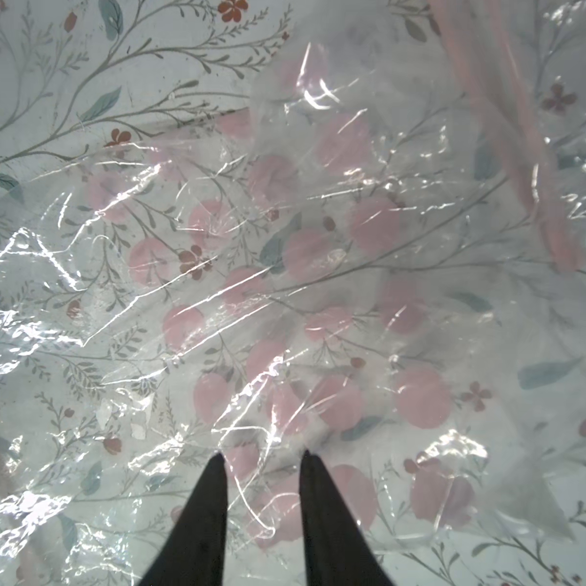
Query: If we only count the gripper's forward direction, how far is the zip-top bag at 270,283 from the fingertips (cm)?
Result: 10.1
